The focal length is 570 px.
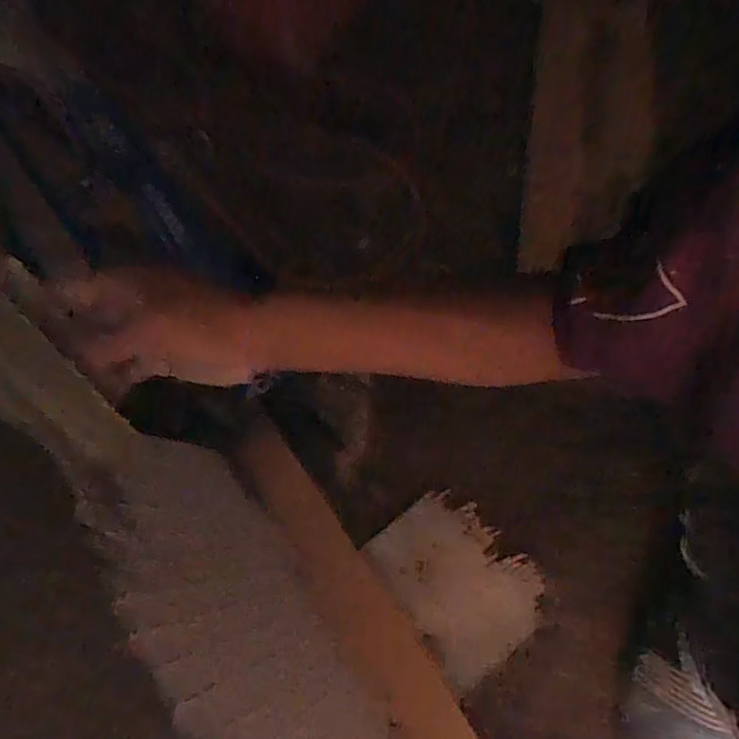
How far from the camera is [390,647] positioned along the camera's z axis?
0.567 metres

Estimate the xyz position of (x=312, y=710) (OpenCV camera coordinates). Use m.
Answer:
(-0.052, 0.313, 0.527)

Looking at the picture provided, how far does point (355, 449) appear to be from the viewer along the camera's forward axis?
0.646m

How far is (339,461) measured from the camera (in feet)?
2.097

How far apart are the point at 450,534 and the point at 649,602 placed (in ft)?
0.680

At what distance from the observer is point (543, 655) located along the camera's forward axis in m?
0.568

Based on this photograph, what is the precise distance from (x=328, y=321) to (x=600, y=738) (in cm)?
48.8

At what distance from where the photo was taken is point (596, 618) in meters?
0.577

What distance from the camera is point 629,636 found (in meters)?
0.571

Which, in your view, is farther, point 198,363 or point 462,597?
point 462,597

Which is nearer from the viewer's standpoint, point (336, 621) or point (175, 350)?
point (175, 350)

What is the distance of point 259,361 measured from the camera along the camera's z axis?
366 mm

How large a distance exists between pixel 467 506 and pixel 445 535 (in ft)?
0.147

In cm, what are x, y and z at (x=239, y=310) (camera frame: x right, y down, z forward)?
(-8.0, -3.6, 35.2)

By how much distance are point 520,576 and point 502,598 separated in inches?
1.14

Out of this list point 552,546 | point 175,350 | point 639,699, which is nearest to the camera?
point 175,350

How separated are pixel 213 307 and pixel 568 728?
0.516 m

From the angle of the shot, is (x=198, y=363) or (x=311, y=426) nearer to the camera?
(x=198, y=363)

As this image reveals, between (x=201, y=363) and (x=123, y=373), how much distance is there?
0.046 metres

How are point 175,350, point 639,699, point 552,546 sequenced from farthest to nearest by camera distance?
point 552,546 → point 639,699 → point 175,350

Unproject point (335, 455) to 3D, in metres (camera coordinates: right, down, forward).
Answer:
(-0.038, 0.096, 0.640)

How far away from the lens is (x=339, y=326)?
37.1 cm

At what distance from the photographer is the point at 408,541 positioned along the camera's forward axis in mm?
602
